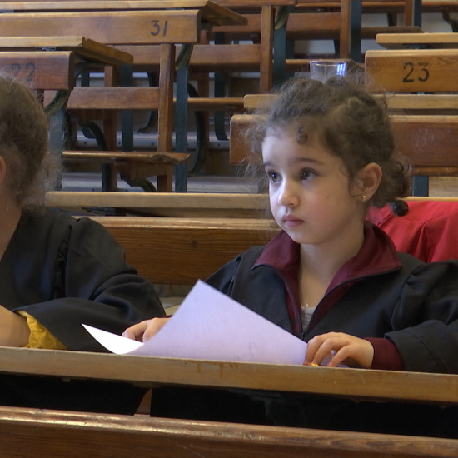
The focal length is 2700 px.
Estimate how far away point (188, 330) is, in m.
2.436
